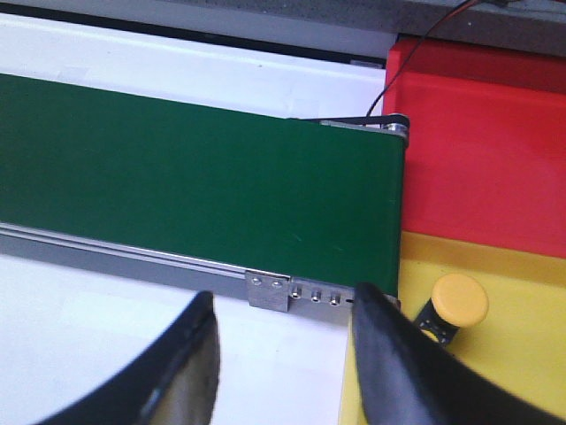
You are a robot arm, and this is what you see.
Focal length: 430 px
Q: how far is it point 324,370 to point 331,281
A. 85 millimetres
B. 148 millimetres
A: A.
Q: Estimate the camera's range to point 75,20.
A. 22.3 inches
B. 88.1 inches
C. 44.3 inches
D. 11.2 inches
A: A.
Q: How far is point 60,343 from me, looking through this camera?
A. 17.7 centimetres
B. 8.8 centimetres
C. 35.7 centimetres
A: C.
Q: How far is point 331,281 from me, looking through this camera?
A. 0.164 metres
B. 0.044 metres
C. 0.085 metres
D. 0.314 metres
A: D.
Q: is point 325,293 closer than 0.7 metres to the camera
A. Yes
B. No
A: A.
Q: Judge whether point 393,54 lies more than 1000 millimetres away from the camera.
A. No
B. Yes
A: A.
